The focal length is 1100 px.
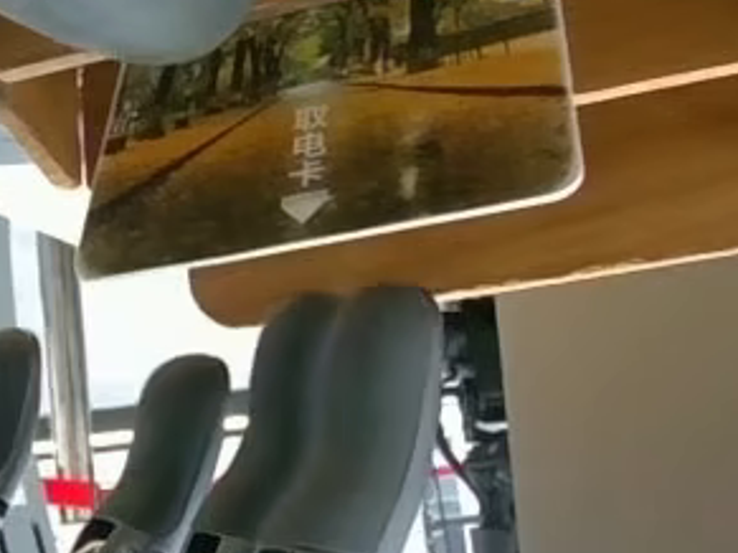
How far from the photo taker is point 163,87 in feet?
0.408

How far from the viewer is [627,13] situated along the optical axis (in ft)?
0.456

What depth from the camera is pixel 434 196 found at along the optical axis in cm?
10.3

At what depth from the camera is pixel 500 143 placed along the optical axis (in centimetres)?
10.5

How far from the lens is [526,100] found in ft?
0.352

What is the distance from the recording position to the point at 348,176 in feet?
0.353

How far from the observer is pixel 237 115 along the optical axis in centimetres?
11.8

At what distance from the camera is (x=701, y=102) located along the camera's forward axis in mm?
159

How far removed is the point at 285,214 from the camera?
10.7cm
